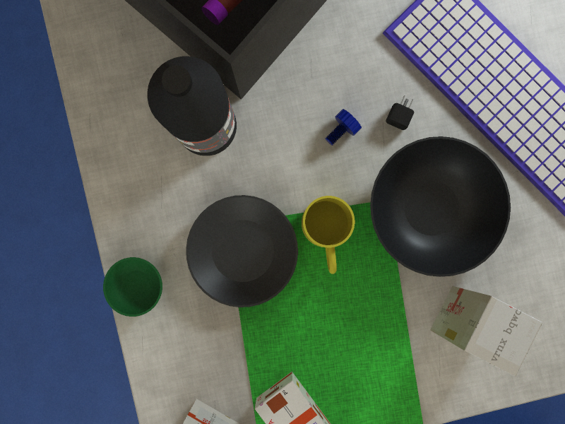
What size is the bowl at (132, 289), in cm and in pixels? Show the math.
Real size ≈ 8.2 cm
Edges: (132, 257), (132, 316)
Apparent size = 316 − 257 = 59 px
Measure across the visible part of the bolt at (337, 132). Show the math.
Real size ≈ 5.0 cm
Edges: (328, 142), (353, 117)
Apparent size = √((353 − 328)² + (142 − 117)²) = 35 px
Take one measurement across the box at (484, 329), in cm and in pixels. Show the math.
Real size ≈ 7.0 cm
Edges: (472, 354), (499, 300)
Apparent size = √((499 − 472)² + (354 − 300)²) = 60 px
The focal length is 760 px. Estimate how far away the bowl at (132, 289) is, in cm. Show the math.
Depth = focal length × real size ÷ apparent size = 760 × 8.2 ÷ 59 = 105.6 cm
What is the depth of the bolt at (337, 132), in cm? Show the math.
Depth = focal length × real size ÷ apparent size = 760 × 5.0 ÷ 35 = 108.6 cm
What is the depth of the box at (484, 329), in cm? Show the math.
Depth = focal length × real size ÷ apparent size = 760 × 7.0 ÷ 60 = 88.7 cm
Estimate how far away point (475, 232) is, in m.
1.071
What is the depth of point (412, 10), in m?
1.092
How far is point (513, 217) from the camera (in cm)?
109.4
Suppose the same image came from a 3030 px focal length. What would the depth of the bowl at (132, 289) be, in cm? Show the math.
Depth = focal length × real size ÷ apparent size = 3030 × 8.2 ÷ 59 = 421.1 cm
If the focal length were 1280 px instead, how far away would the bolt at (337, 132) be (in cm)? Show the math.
Depth = focal length × real size ÷ apparent size = 1280 × 5.0 ÷ 35 = 182.9 cm
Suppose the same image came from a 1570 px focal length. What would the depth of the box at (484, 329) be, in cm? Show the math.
Depth = focal length × real size ÷ apparent size = 1570 × 7.0 ÷ 60 = 183.2 cm
